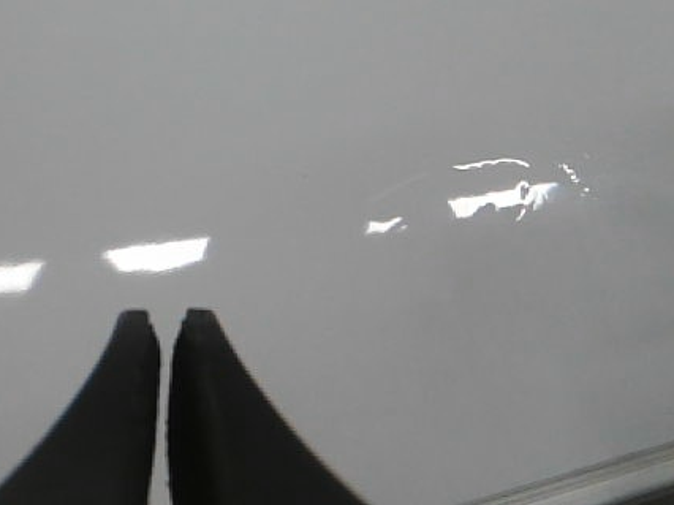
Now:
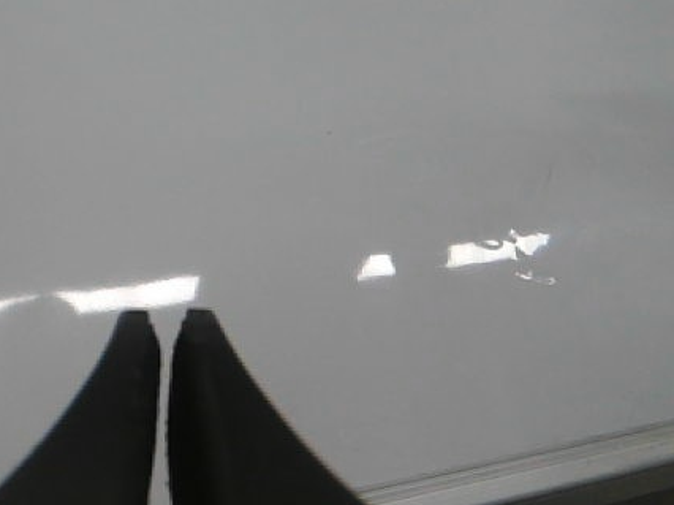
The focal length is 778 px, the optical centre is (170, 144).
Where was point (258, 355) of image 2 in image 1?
hidden
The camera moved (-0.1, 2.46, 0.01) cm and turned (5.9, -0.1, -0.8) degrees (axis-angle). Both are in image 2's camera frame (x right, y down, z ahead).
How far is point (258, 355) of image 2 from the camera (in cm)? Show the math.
In image 1: hidden, so can't triangulate
Depth by eye ≈ 33.2 cm
